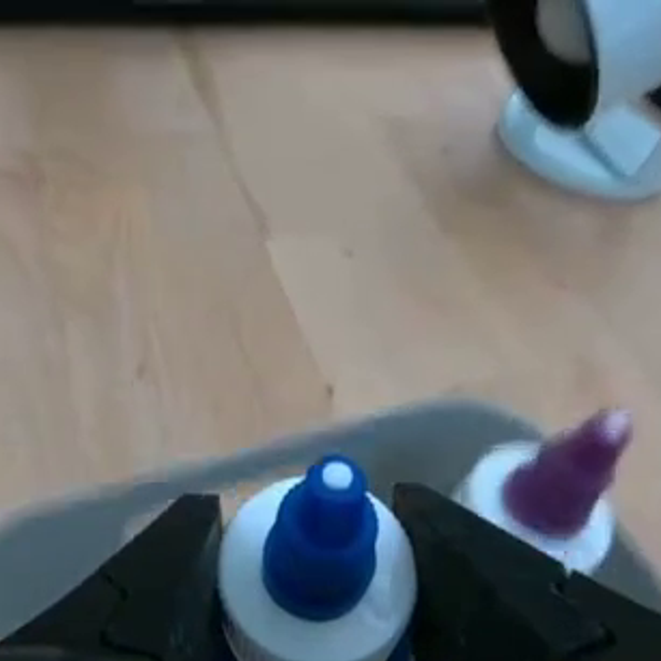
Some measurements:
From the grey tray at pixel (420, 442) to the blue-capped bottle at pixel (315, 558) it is 9.2 cm.
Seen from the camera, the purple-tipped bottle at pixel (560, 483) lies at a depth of 11.6 cm.
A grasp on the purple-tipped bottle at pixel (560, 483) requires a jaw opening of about 1.2 cm.
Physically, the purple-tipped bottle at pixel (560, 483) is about 2.6 cm in length.
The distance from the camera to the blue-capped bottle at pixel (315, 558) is 8.4 cm.
